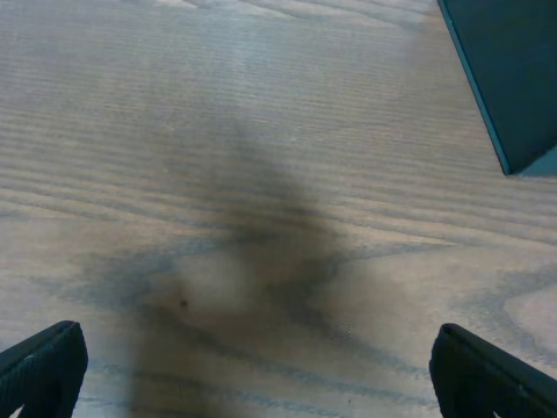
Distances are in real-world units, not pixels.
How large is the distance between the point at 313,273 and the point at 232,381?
6.9 cm

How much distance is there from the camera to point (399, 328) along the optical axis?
203 mm

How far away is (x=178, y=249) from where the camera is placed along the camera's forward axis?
0.204 metres

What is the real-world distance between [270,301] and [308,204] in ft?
0.202

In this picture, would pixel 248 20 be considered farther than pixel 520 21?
Yes

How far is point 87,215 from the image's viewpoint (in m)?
0.205

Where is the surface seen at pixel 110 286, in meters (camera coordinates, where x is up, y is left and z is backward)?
(-0.040, 0.087, -0.191)

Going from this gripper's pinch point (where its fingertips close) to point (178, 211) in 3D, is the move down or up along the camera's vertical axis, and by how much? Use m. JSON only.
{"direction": "up", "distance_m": 0.032}

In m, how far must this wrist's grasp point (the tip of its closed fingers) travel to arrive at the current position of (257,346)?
0.100

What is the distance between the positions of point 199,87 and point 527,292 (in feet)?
0.775

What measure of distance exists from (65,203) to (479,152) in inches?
10.36

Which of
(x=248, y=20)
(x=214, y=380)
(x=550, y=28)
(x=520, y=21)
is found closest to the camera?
(x=214, y=380)

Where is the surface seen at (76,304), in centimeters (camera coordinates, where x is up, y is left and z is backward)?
(-4.9, 10.3, -18.4)

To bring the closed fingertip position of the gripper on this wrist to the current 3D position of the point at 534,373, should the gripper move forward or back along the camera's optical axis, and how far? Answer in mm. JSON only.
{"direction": "back", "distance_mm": 24}

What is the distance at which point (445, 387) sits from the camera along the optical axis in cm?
9.2

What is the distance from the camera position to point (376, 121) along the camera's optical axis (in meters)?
0.259

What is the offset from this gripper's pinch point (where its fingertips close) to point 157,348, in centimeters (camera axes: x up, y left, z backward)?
(-3.5, 5.3, -8.6)

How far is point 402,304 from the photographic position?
208 mm

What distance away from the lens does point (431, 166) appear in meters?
0.249

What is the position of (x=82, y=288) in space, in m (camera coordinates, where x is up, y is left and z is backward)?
(-0.041, 0.101, -0.188)

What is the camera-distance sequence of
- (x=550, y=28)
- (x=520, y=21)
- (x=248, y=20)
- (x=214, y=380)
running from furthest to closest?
(x=248, y=20), (x=520, y=21), (x=550, y=28), (x=214, y=380)

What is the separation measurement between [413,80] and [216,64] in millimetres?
143

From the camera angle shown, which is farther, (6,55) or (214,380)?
(6,55)

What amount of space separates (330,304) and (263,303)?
0.035 m

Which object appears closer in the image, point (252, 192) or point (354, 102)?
point (252, 192)

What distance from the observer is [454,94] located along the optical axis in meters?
0.279

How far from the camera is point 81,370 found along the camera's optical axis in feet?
0.300
